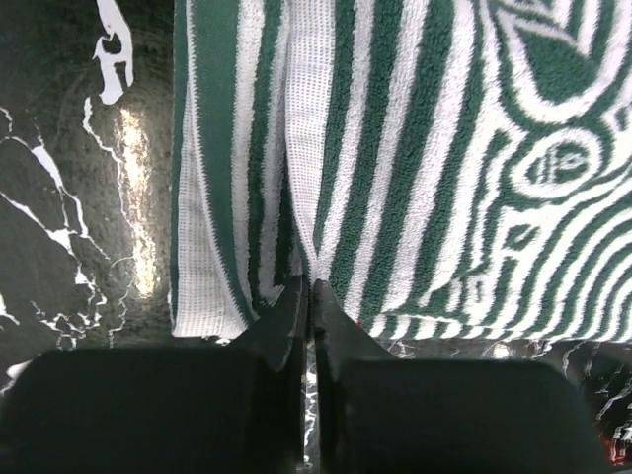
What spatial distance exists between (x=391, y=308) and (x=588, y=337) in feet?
0.472

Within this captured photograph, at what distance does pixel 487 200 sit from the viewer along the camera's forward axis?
0.164m

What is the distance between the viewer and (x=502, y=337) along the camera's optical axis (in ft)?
0.742

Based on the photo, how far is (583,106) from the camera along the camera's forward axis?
0.148 meters

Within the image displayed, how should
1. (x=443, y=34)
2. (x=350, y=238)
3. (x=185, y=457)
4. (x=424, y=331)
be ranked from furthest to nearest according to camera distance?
(x=424, y=331)
(x=350, y=238)
(x=443, y=34)
(x=185, y=457)

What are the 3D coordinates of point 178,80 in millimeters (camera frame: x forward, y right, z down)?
(138, -50, -58)

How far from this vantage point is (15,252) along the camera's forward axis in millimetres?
160

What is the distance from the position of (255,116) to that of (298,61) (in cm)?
2.5

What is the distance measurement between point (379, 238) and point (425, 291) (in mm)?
39

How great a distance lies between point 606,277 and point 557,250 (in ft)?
0.148

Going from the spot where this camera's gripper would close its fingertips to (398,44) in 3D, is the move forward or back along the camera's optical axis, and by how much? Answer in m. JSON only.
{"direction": "back", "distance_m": 0.019}

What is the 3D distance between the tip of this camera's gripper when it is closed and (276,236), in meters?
0.029

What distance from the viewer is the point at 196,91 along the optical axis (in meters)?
0.133

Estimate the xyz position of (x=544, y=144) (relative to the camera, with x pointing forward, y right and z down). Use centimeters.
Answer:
(15.3, 9.1, -3.9)

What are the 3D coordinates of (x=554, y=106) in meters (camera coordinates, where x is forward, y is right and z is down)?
(0.146, 0.091, -0.052)

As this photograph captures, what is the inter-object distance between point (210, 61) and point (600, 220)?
0.645ft

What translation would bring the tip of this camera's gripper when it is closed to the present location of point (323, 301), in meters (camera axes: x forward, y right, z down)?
(-0.030, 0.004, 0.000)

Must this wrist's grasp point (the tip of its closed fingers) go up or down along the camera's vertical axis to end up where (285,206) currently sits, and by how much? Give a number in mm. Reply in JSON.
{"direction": "up", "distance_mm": 33}

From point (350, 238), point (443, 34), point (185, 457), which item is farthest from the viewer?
point (350, 238)

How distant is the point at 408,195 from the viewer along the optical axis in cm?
15.7

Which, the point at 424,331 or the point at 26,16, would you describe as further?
the point at 424,331

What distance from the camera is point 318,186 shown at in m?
0.151

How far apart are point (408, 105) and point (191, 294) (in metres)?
0.113

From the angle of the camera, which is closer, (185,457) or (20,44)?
(185,457)

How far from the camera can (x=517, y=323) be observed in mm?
217

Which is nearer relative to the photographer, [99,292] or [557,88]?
[557,88]

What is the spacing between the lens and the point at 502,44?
0.134 meters
